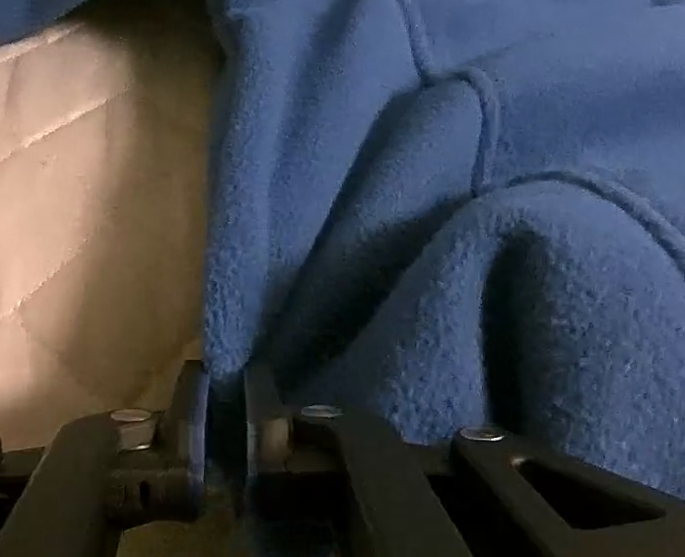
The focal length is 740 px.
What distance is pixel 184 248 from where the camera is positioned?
0.697 ft

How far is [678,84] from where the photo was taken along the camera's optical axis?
25.3 centimetres

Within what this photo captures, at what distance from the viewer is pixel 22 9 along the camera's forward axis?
23.4 centimetres

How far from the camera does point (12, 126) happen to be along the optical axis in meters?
0.221

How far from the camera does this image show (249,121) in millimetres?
195

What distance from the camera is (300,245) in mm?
184

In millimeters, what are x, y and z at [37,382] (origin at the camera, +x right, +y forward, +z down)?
(-80, 182, 29)

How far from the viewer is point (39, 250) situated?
0.654 ft

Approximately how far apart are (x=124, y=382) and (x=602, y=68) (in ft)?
0.622

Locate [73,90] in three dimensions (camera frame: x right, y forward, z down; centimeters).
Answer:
(-9.2, 23.6, -6.5)

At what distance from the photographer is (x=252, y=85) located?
206mm

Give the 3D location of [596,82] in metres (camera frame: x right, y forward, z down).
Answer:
(0.090, 0.239, -0.065)

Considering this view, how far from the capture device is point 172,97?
0.244m
